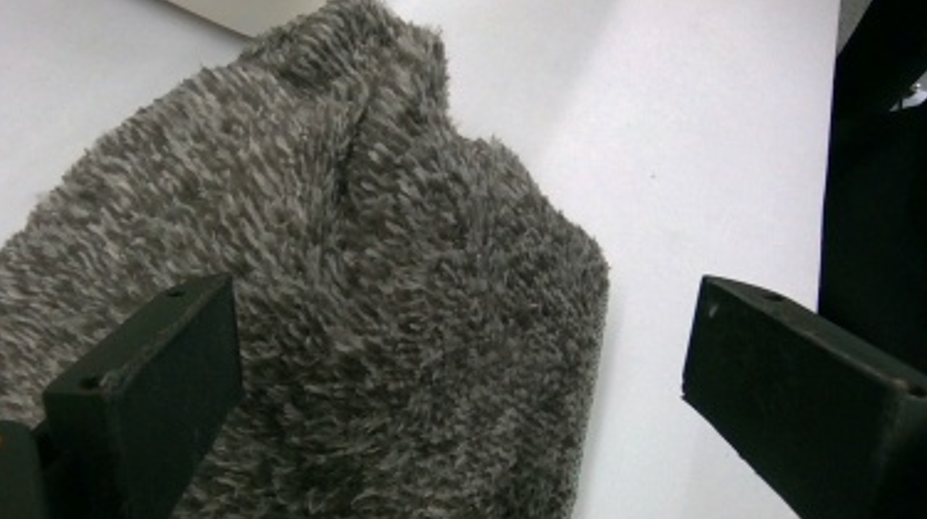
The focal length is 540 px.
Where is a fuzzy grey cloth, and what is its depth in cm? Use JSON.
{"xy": [312, 302], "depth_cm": 10.4}
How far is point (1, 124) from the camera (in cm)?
18.8
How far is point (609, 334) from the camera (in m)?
0.175
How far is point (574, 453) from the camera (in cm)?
13.6
